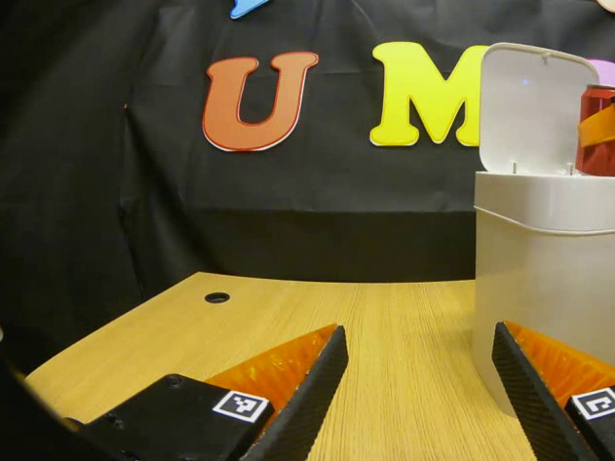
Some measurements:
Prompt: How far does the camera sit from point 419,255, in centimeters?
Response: 62.2 cm.

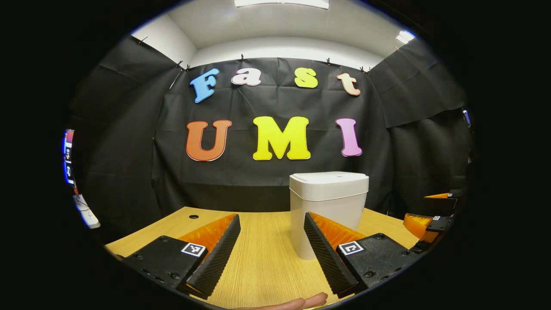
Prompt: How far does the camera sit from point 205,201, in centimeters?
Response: 65.8 cm.

